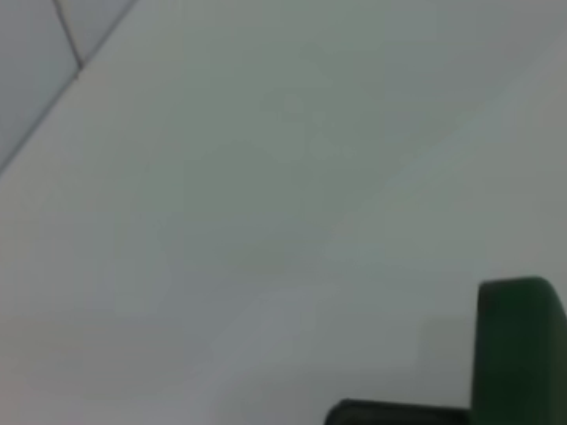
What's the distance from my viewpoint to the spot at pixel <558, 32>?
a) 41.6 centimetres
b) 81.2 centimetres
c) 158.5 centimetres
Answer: a
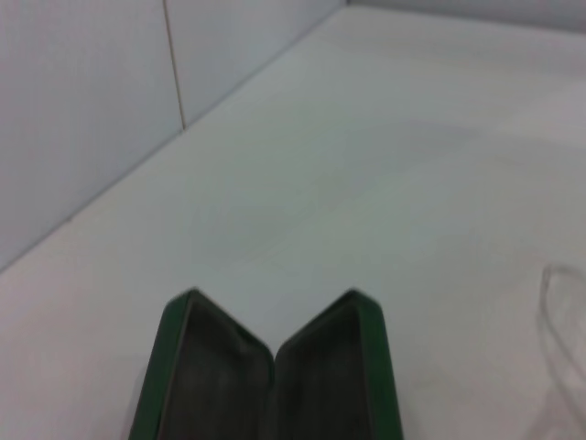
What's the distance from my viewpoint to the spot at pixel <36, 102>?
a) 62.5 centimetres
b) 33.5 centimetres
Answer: b
